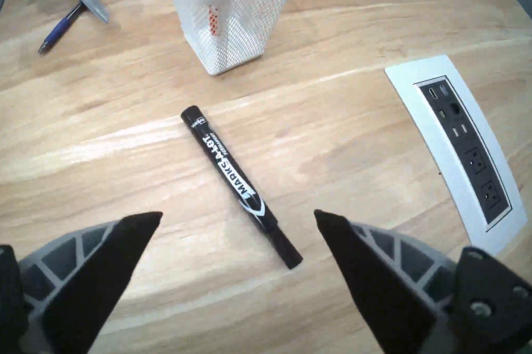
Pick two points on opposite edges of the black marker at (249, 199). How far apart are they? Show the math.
True size ≈ 16.5 cm
Edges: (186, 109), (297, 266)
Apparent size = √((297 - 186)² + (266 - 109)²) = 192 px
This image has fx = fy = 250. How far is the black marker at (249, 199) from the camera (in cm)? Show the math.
Distance = focal length × true size / apparent size = 250 × 16.5 / 192 = 21.5 cm
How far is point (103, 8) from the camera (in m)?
0.276
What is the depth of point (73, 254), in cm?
7.2
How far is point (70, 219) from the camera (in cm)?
21.0
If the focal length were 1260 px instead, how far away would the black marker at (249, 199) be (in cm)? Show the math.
Distance = focal length × true size / apparent size = 1260 × 16.5 / 192 = 108.3 cm
